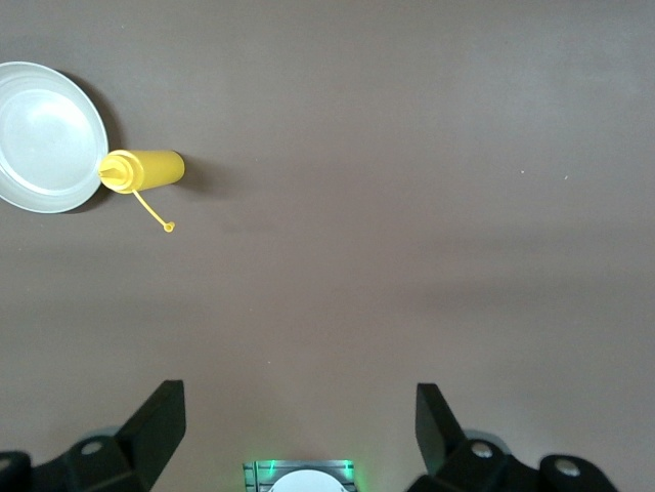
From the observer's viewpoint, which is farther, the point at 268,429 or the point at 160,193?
the point at 268,429

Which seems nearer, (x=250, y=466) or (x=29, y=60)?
(x=29, y=60)

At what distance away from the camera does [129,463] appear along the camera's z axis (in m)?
0.109

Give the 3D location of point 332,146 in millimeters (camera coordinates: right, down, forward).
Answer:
(3, -144, 562)

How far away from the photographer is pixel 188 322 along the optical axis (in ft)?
2.079

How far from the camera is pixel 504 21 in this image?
521 millimetres

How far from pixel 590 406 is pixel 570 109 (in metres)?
0.493

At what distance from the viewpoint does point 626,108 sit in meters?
0.548

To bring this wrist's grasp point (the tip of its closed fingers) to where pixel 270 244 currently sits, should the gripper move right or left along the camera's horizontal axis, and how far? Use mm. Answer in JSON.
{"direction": "left", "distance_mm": 79}

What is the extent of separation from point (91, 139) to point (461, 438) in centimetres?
61.5

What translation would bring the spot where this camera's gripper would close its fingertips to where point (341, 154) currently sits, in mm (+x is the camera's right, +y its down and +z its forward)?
(27, -193, 402)

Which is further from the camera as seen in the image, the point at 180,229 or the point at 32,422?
the point at 32,422

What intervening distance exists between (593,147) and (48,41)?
769mm

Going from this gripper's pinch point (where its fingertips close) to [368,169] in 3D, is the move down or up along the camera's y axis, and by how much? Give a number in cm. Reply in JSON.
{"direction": "up", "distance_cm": 17.2}

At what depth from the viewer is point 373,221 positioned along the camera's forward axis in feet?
1.938

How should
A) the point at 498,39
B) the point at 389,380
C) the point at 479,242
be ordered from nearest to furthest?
1. the point at 498,39
2. the point at 479,242
3. the point at 389,380

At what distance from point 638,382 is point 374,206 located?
54.1 cm

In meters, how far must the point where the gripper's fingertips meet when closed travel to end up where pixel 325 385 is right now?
0.528

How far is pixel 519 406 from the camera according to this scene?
0.672 meters

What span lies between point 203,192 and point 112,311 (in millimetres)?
250

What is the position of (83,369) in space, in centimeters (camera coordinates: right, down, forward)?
(-41.3, 20.4, 65.6)

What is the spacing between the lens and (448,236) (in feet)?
1.956

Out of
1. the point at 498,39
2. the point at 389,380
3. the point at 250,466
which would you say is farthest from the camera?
the point at 250,466

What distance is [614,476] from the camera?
2.326 feet

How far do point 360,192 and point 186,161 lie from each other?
0.255 metres

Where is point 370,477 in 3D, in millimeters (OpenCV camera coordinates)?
(74, 415, 712)

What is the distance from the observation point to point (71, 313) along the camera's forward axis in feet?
2.069
